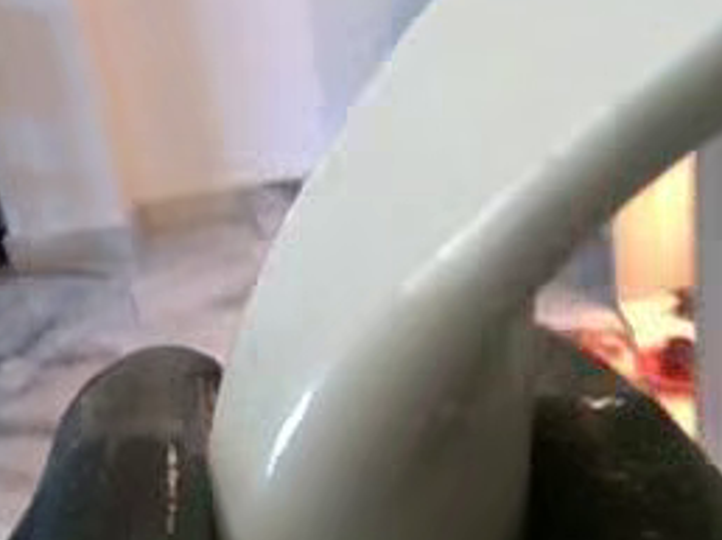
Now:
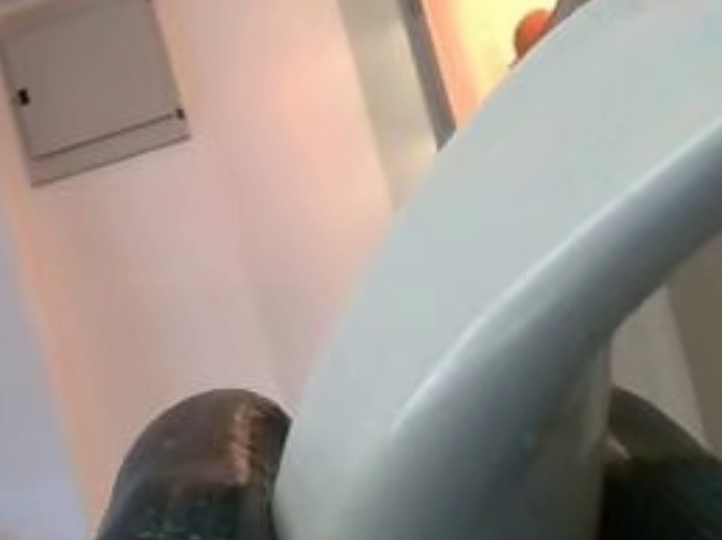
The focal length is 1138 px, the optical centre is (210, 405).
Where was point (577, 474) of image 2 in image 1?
on the gripper
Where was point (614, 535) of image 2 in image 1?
on the gripper
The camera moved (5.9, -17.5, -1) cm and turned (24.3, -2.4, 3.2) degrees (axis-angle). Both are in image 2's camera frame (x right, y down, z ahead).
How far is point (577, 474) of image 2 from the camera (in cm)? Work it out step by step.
In image 1: it moves with the camera, so can't triangulate
Depth by eye ≈ 6.3 cm
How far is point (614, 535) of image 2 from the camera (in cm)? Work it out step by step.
In image 1: it moves with the camera, so can't triangulate
Depth by eye ≈ 6.6 cm
